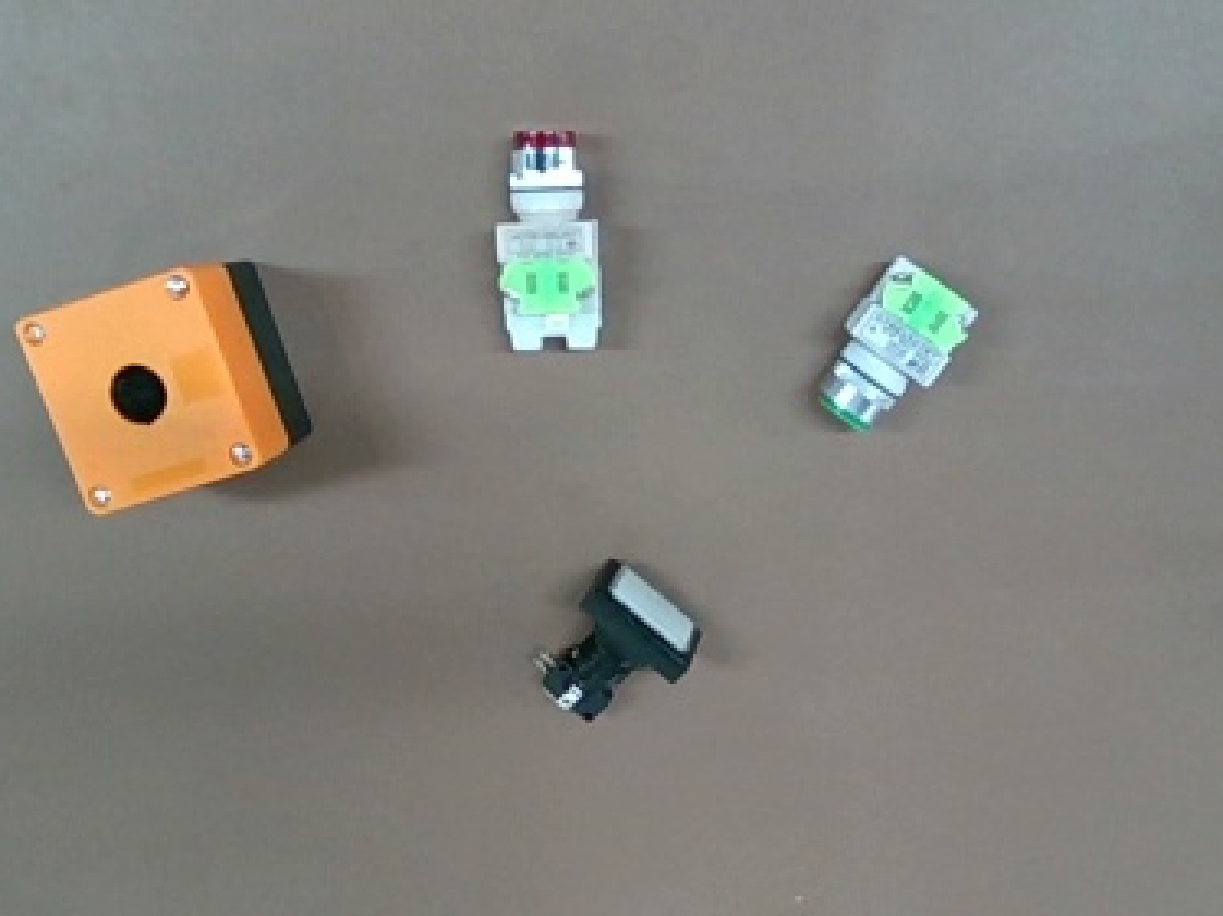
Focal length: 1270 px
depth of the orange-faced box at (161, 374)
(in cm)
45.7 cm

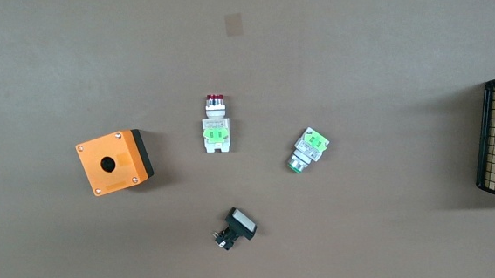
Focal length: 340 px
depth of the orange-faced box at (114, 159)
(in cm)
46.2 cm

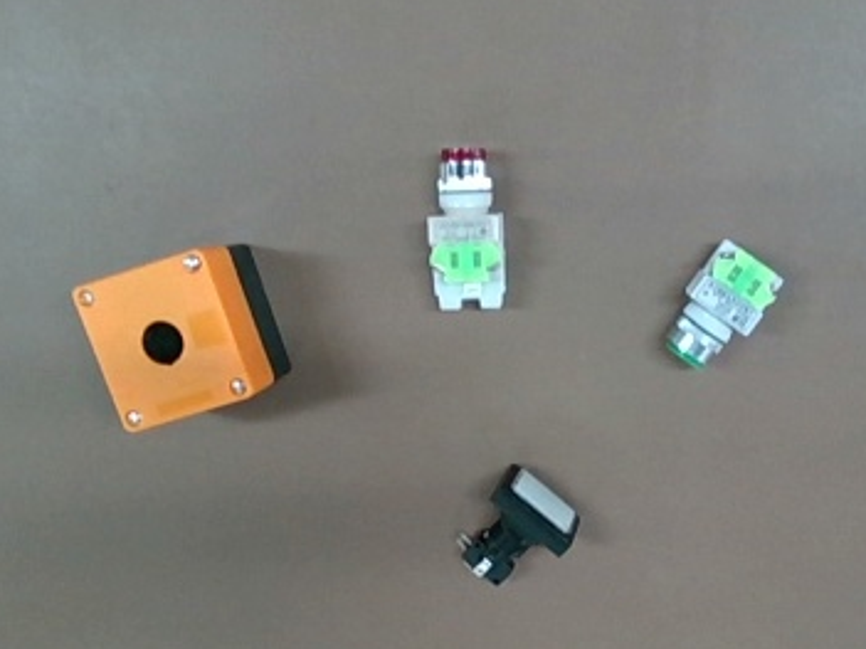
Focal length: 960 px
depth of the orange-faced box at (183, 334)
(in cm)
46.6 cm

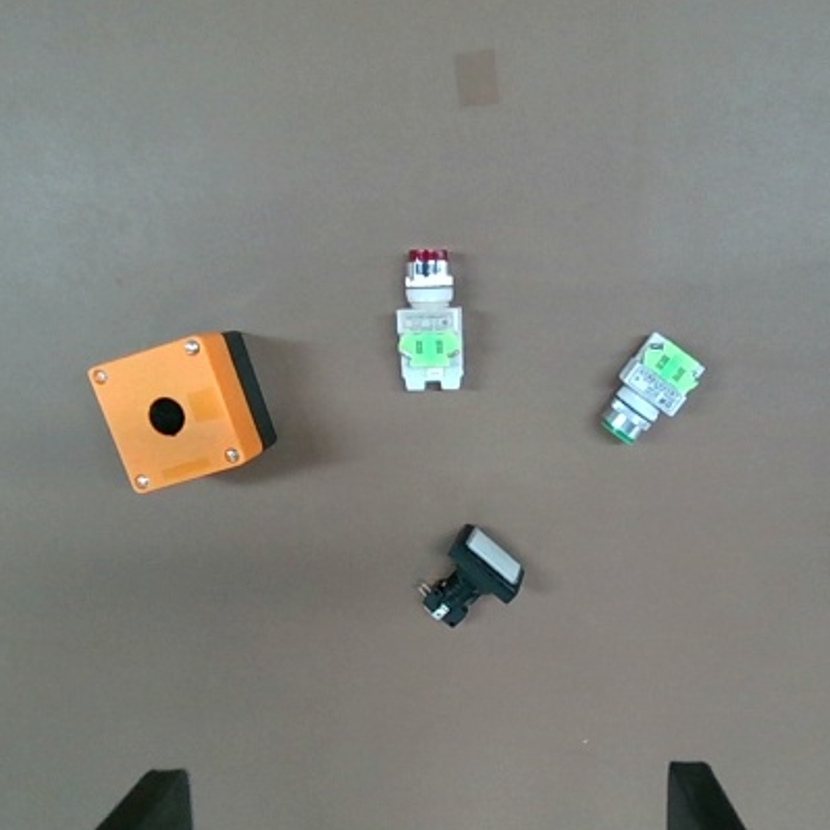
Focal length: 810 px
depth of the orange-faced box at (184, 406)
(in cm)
45.4 cm

